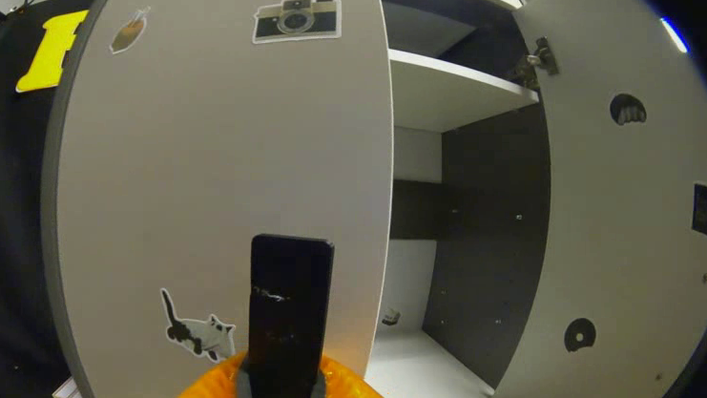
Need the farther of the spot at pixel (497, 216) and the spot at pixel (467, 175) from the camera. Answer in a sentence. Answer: The spot at pixel (467, 175) is further.
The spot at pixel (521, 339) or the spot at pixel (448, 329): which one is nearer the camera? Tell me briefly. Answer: The spot at pixel (521, 339), it seems.
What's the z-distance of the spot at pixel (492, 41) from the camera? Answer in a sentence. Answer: It's roughly 0.094 metres from the lens.
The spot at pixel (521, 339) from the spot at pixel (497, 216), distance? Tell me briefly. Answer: ~0.049 metres
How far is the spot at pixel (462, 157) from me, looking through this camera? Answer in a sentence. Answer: Its depth is about 0.129 metres.
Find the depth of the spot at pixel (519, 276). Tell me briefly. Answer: Somewhere near 0.086 metres.
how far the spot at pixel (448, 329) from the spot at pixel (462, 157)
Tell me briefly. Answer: 0.086 metres or so.
